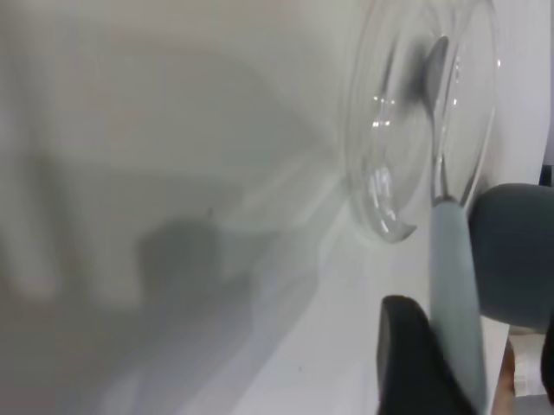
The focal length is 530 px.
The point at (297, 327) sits 16.3 cm from the camera.
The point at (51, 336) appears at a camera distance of 8.8 cm.
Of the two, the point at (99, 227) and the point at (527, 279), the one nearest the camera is the point at (99, 227).
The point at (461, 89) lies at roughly 27.9 cm from the camera.
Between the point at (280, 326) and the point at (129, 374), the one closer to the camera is the point at (129, 374).
